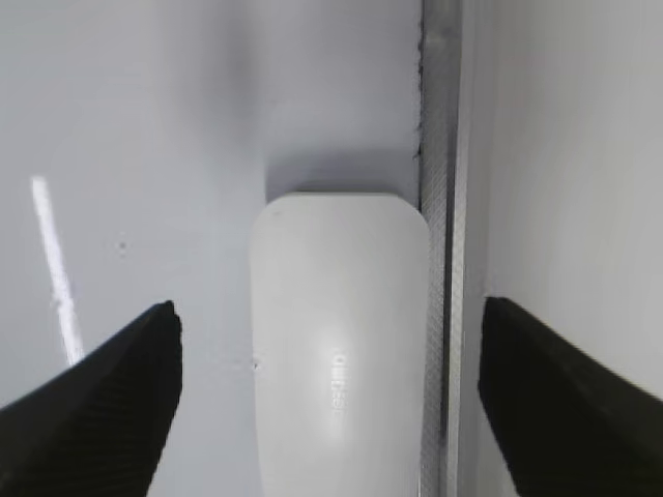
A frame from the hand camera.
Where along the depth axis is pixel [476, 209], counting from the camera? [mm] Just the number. 205
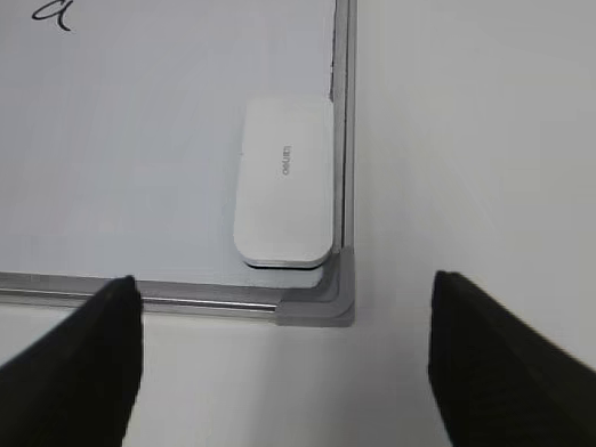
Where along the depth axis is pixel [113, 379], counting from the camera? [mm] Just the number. 103
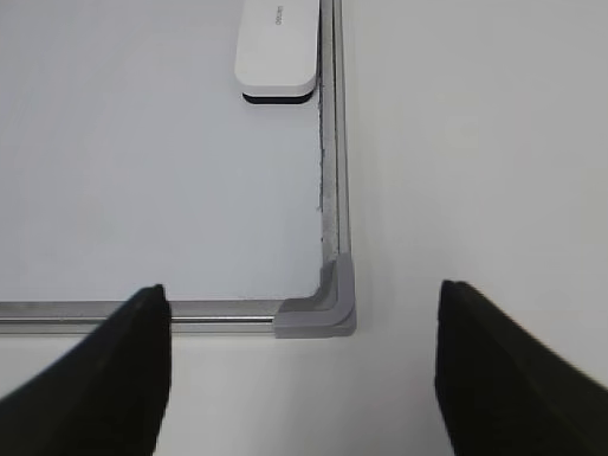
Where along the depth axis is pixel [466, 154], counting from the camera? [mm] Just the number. 411
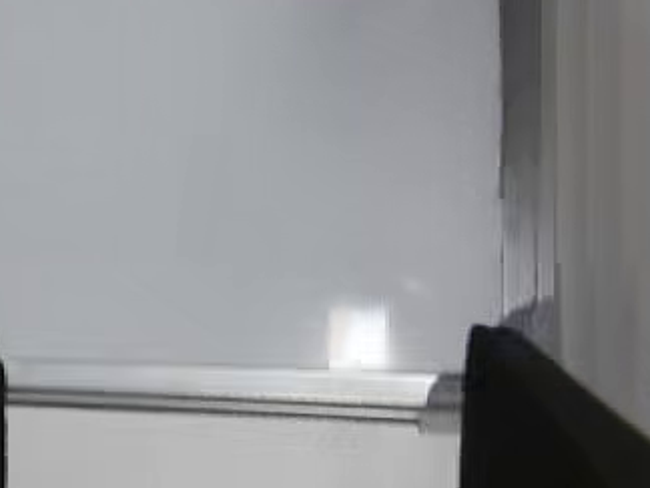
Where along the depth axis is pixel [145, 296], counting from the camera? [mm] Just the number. 375
